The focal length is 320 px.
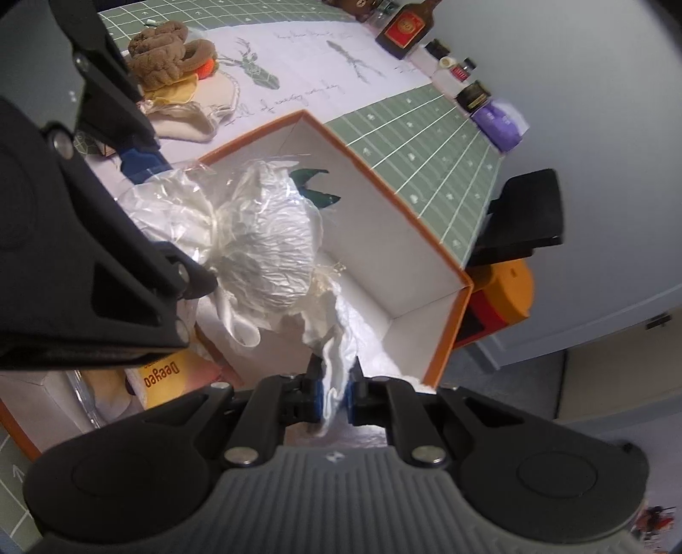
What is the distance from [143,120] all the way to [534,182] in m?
0.83

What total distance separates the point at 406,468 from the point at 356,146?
45.8 centimetres

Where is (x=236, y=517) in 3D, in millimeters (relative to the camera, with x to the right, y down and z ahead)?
(-15, 35, 38)

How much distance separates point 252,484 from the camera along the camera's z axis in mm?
46

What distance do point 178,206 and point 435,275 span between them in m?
0.22

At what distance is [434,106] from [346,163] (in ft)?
1.95

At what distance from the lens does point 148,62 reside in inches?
9.33

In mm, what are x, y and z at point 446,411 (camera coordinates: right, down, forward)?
(29, 34, 79)

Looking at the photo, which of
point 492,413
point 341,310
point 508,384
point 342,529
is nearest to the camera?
point 342,529

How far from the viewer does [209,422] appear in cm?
6.7

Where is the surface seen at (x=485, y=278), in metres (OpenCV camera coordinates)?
(0.434, -0.025, 0.867)

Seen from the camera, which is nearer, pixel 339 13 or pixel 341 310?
pixel 341 310

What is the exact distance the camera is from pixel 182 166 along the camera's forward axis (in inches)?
5.01

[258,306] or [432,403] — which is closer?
[432,403]

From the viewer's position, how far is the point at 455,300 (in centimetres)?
26.9

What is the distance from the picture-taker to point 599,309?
3.182 ft

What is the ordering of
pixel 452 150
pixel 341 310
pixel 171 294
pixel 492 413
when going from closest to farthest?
pixel 492 413
pixel 171 294
pixel 341 310
pixel 452 150

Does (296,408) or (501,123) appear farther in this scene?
(501,123)

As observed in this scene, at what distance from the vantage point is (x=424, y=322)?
0.942 feet

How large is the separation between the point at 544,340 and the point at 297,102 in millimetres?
1391

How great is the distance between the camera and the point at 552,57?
57.2 cm

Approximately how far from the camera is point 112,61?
0.08 metres

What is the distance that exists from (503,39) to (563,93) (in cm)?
23.5
